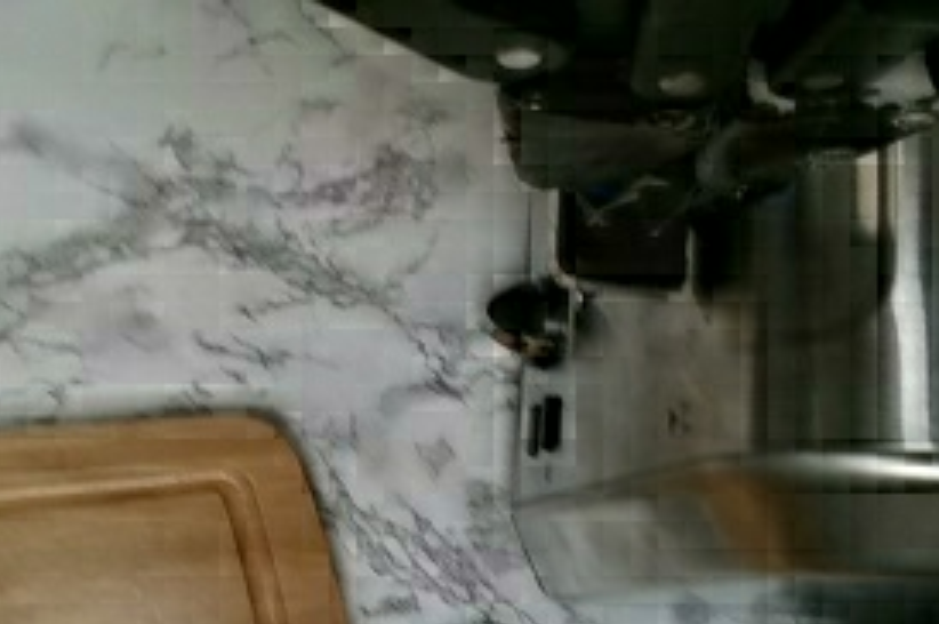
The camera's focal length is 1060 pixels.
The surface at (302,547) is 1.8 cm above the work surface.
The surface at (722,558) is 14.2 cm above the work surface.
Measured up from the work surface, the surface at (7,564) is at 1.8 cm.
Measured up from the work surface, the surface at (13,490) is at 1.8 cm.
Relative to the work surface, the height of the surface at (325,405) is 0.0 cm.
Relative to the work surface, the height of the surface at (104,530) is 1.8 cm.
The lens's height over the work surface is 34.1 cm.
